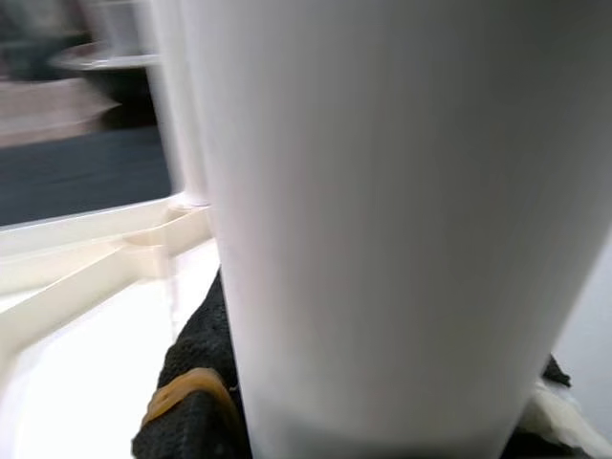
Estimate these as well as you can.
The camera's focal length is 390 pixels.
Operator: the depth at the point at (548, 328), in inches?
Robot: 2.4 inches
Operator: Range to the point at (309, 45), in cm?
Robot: 4.4 centimetres
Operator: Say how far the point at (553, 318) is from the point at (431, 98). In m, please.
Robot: 0.043 metres
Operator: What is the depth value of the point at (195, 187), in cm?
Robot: 32.1 centimetres
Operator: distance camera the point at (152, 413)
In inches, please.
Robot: 2.5 inches
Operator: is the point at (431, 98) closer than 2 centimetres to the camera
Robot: No
